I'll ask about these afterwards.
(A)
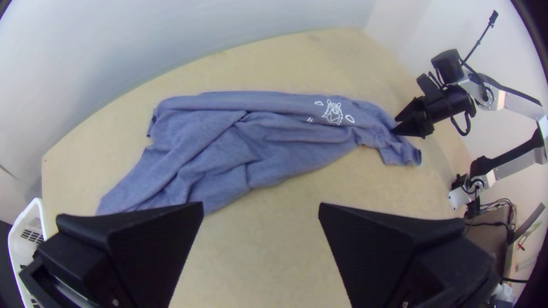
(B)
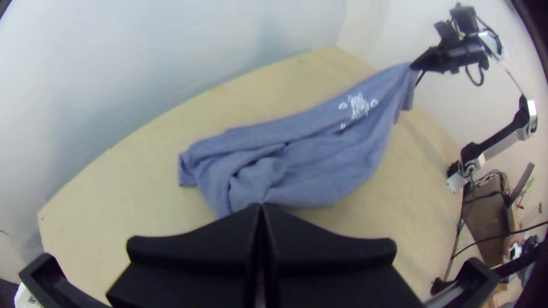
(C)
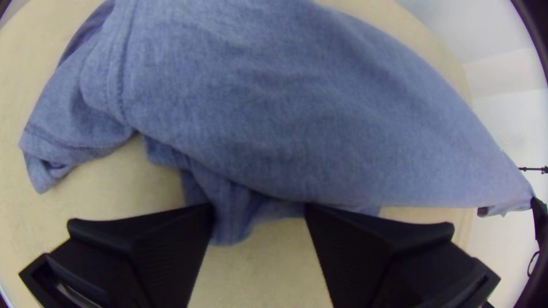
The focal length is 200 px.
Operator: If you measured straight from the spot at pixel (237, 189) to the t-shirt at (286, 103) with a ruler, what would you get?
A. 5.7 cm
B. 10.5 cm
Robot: A
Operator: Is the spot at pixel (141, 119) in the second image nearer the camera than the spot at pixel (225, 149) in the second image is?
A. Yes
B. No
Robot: B
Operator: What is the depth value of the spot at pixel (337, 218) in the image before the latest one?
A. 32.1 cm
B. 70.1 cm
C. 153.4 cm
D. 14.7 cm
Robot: A
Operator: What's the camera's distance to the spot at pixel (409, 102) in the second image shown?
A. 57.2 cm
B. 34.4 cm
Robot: B
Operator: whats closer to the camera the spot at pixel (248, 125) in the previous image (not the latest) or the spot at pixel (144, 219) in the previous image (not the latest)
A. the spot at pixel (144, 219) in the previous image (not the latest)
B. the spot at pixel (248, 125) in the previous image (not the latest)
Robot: A
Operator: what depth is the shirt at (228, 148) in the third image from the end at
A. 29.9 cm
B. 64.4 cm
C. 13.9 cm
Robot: A
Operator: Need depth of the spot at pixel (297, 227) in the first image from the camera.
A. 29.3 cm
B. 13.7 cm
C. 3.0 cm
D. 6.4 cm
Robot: A
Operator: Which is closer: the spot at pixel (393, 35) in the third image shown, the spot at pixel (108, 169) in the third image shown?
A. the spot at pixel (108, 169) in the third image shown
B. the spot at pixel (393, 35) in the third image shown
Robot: A
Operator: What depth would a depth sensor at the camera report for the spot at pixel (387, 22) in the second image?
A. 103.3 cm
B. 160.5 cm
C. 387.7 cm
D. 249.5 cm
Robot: A
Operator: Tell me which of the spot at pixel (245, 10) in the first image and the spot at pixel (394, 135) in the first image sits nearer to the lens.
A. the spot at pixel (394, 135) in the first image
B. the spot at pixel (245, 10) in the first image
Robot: A
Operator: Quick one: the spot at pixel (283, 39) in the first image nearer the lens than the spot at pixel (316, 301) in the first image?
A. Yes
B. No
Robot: B
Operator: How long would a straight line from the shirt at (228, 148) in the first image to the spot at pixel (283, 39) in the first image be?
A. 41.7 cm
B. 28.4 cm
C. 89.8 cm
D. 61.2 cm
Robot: A
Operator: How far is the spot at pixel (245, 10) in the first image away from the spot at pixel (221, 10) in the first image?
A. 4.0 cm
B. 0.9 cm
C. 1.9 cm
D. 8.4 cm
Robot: D
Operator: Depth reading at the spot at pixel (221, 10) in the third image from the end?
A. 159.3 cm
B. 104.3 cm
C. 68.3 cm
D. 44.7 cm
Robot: D
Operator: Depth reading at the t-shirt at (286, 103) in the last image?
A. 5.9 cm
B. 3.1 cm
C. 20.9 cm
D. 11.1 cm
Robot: D
